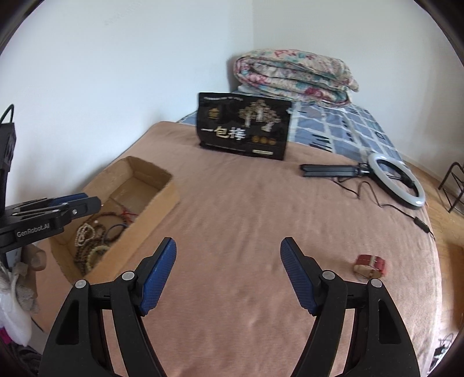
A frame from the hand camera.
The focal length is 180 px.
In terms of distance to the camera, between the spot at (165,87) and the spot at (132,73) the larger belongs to the spot at (165,87).
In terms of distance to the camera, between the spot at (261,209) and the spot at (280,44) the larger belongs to the spot at (280,44).
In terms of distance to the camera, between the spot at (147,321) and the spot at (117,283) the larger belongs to the spot at (147,321).
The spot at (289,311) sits 7.5 inches from the camera.
